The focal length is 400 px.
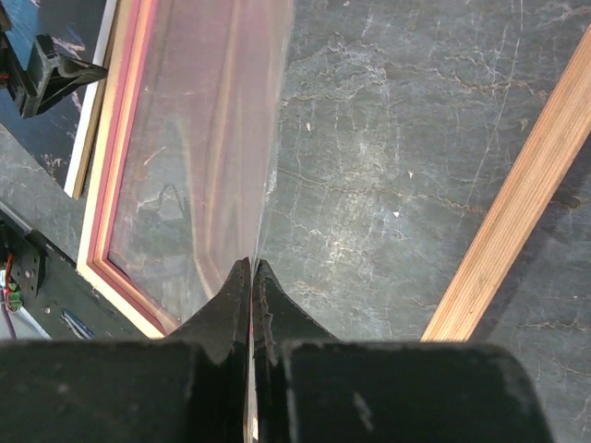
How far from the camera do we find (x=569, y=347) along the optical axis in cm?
20.4

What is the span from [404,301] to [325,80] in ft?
0.47

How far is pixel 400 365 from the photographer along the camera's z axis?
3.3 centimetres

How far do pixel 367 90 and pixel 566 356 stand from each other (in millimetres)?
171

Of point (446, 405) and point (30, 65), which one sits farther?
point (30, 65)

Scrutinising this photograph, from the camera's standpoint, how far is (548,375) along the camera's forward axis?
0.21 meters

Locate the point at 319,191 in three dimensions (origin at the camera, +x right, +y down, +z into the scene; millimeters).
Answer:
(15, -20, 264)

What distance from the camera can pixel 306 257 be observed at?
10.79 inches

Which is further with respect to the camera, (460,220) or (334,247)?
(334,247)

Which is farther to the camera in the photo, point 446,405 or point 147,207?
point 147,207

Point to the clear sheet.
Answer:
(210, 138)

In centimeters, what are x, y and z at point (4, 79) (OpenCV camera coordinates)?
(-22.9, -11.2, 29.1)

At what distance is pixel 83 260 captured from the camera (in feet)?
1.27

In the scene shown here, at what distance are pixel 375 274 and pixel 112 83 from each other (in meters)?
0.28

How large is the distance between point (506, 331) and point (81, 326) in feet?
1.38

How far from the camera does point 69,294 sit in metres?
0.44

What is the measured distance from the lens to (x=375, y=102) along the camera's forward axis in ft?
0.78

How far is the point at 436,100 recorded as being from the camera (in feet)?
0.73
